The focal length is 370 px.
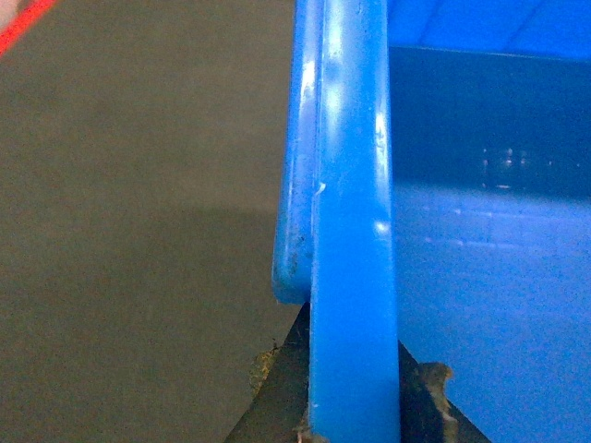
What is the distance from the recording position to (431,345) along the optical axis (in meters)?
0.216

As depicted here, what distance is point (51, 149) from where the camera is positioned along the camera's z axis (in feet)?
1.588

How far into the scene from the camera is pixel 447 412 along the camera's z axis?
0.198 feet

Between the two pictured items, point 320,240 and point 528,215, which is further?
point 528,215

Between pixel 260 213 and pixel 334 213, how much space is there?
0.362m

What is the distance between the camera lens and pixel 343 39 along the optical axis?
87 millimetres

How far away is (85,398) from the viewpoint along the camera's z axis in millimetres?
304

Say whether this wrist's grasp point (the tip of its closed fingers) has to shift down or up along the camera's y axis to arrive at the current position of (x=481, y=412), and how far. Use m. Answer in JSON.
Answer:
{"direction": "down", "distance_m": 0.079}

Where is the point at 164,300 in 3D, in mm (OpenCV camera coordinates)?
(-134, 68, 359)

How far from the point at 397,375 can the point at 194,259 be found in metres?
0.348

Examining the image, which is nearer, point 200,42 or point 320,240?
point 320,240

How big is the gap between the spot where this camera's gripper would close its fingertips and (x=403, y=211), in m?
0.159

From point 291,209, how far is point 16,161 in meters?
0.534

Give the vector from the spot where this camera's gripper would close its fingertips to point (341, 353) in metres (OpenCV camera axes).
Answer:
(-0.002, -0.001, -0.034)

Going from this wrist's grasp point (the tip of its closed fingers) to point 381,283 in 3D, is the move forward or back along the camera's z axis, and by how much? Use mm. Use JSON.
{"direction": "back", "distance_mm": 32}

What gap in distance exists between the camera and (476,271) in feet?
0.764

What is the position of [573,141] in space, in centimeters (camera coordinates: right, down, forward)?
(19.1, -6.3, 26.4)

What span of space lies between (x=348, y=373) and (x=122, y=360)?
0.320 metres

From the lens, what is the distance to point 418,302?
0.737 ft

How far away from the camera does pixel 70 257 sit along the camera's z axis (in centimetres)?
38.4

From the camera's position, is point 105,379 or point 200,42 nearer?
point 105,379

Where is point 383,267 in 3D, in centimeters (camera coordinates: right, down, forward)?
(1.5, 0.7, 6.9)

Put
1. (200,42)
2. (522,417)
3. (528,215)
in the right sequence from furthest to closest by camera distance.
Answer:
(200,42)
(528,215)
(522,417)

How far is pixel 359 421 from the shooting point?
0.206ft

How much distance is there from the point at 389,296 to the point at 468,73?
10.52 inches

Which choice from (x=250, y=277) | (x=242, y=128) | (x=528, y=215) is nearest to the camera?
(x=528, y=215)

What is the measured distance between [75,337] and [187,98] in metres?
0.377
